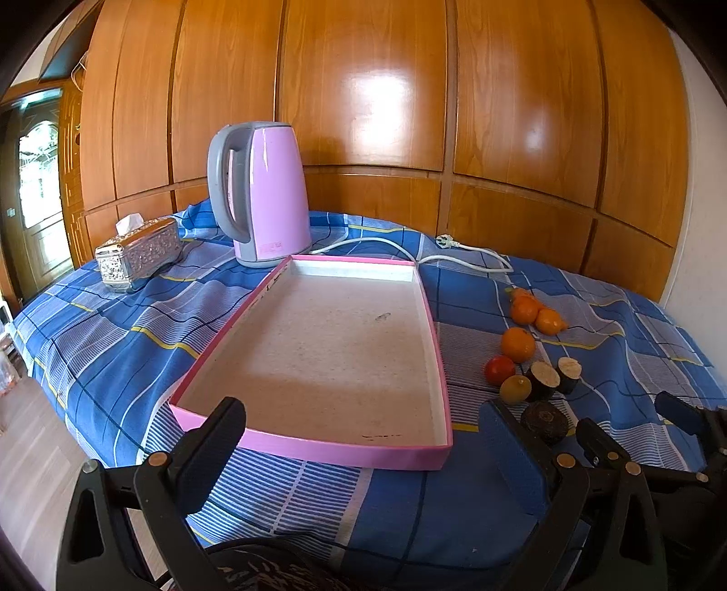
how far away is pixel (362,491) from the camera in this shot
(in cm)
14.4 centimetres
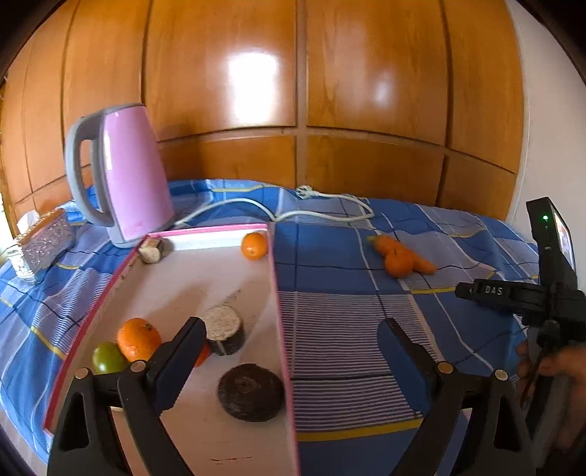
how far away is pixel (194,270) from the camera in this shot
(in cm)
26.0 centimetres
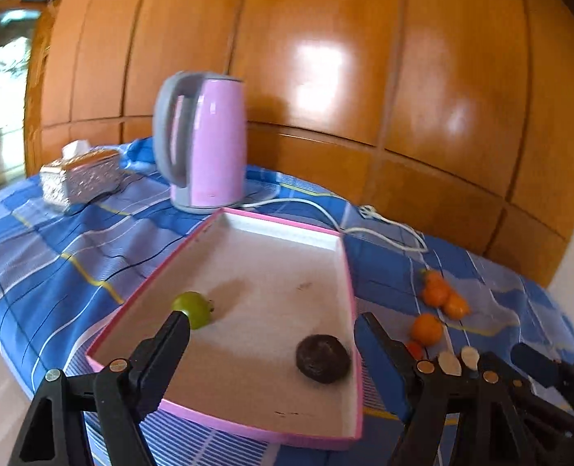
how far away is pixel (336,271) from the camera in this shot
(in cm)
31.9 centimetres
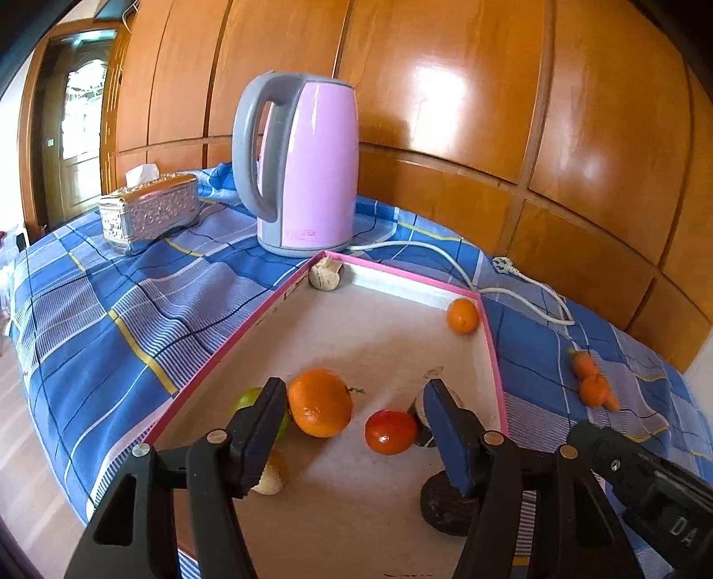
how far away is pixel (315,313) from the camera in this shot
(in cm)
25.6 centimetres
